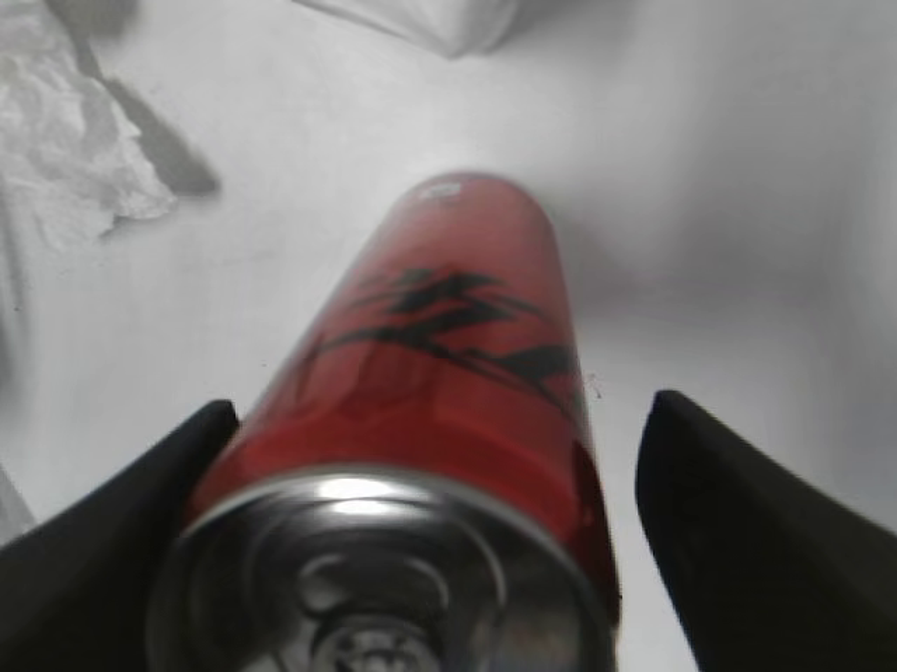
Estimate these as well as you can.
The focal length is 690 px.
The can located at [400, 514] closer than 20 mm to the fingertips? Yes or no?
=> No.
